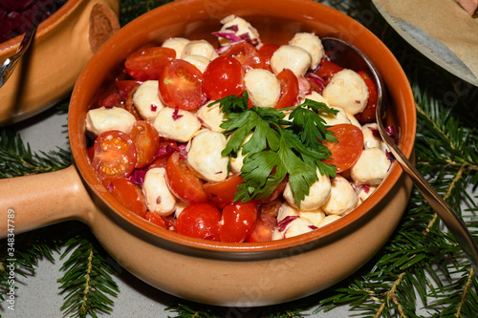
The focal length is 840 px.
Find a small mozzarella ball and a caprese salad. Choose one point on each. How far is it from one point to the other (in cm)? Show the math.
Small mozzarella ball: pixel (109, 120), depth ≈ 49.3 cm
Caprese salad: pixel (237, 136), depth ≈ 46.6 cm
Difference in the image plane ≈ 7.6 cm
Depth difference = 49.3 − 46.6 = 2.7 cm
Distance = √(difference in the image plane² + depth difference²) = √(7.6² + 2.7²) = 8.1 cm
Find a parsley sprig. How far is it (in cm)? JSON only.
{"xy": [276, 146], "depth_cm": 46.2}
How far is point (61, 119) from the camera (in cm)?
60.1
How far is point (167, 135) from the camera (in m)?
0.493
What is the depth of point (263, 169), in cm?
45.3
